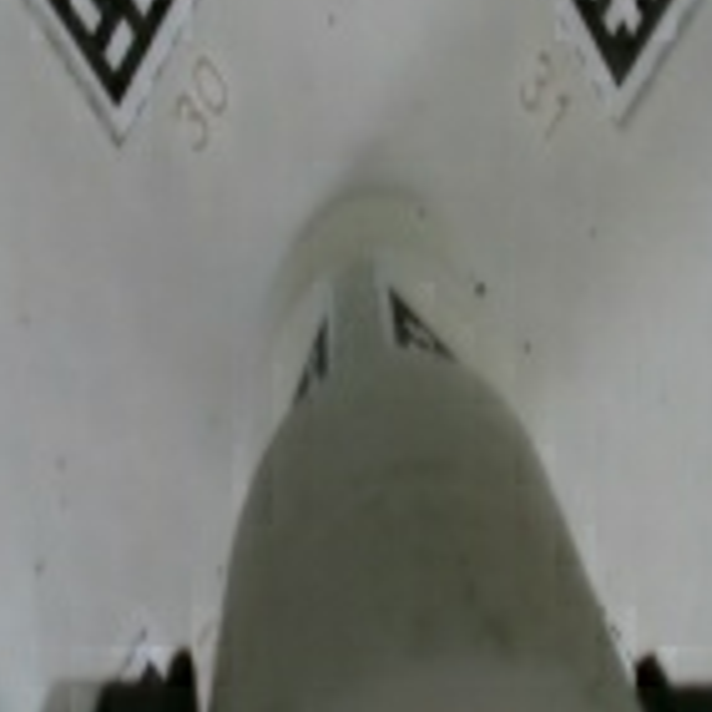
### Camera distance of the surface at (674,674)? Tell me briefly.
16.1 centimetres from the camera.

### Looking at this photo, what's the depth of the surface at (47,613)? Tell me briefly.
15.2 centimetres from the camera.

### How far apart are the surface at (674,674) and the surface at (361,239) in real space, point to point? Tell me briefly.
8.1 centimetres

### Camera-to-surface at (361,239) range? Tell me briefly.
14.2 centimetres, roughly.

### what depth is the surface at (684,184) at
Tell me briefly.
Estimated at 14.5 centimetres.

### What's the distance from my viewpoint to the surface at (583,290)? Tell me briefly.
Roughly 14.8 centimetres.

